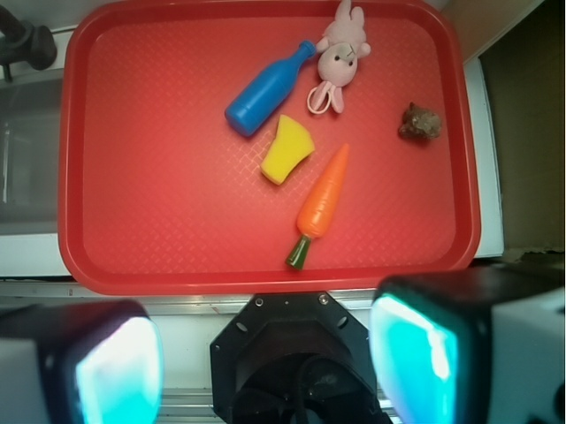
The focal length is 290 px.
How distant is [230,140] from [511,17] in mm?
275

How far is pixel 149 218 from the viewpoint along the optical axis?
28.4cm

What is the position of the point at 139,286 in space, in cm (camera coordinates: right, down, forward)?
(-12.1, 6.6, 26.8)

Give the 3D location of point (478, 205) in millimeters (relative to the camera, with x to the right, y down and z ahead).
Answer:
(207, -11, 278)

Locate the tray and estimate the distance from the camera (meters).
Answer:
[159,222], 0.284 meters

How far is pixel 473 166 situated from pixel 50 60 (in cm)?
46.1

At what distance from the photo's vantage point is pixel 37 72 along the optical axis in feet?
0.986

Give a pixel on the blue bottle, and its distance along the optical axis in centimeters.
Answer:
[264, 91], 26.7 centimeters

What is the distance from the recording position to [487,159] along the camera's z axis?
1.006 ft

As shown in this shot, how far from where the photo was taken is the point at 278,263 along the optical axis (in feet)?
0.931

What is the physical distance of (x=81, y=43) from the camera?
0.283 metres

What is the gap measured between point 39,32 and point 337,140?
1.108ft

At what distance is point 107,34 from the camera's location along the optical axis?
11.49 inches

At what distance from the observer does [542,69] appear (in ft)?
0.776

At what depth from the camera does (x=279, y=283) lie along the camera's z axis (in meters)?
0.268

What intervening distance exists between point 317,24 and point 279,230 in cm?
22.0
